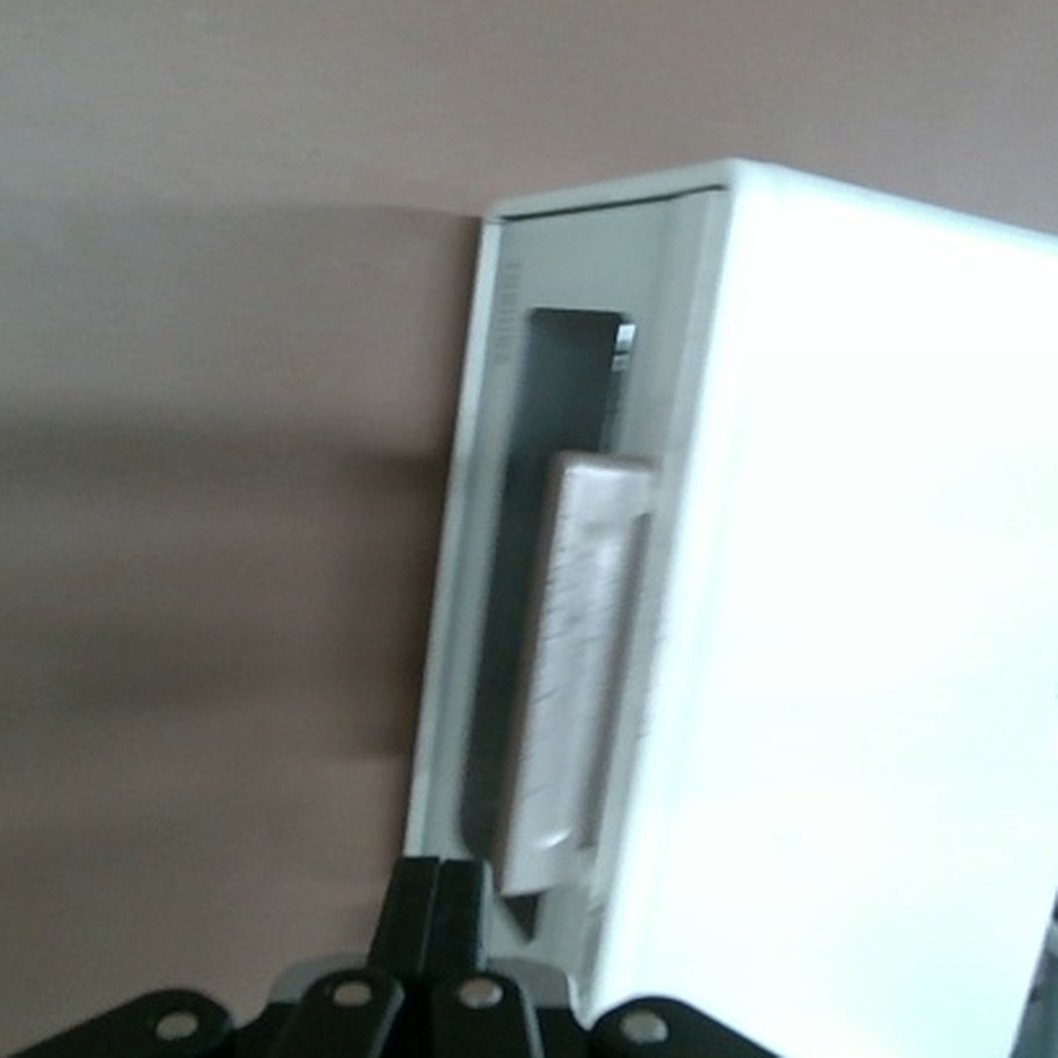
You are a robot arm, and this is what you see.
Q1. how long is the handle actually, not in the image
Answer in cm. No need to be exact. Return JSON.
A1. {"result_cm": 14}

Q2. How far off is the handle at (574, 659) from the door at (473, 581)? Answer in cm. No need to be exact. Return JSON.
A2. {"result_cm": 14}

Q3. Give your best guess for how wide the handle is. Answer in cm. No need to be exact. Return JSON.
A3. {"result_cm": 3}

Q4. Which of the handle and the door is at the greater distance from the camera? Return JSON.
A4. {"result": "door"}

